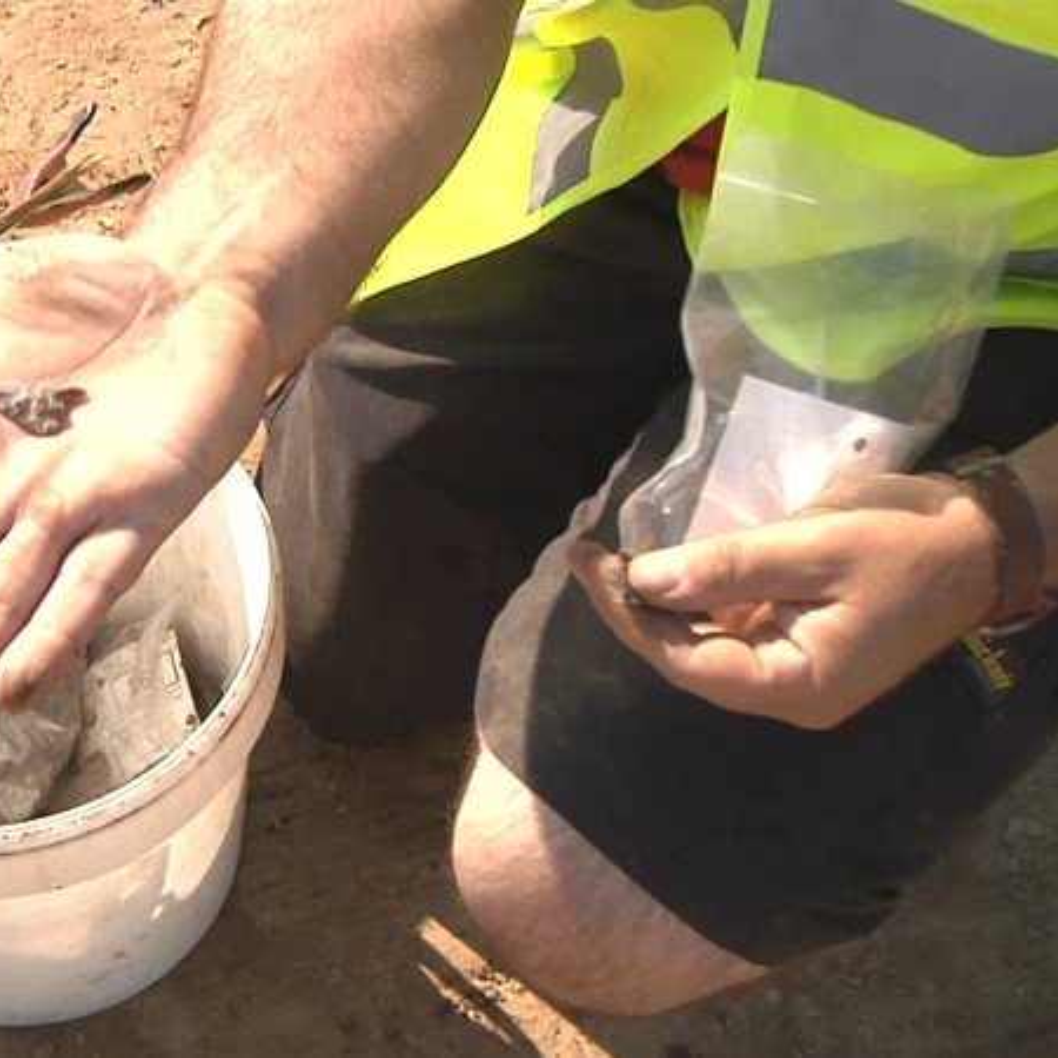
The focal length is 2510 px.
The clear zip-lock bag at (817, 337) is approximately 123 mm in width.
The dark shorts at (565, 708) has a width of 373 mm.
